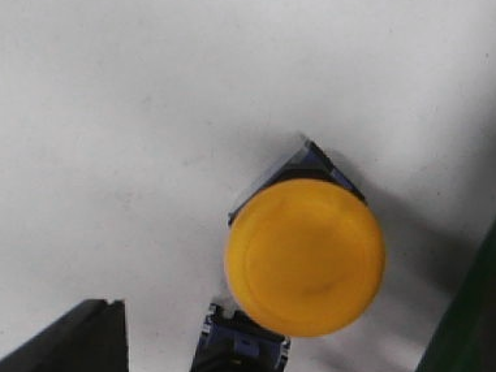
What does the yellow button measure across?
37 millimetres
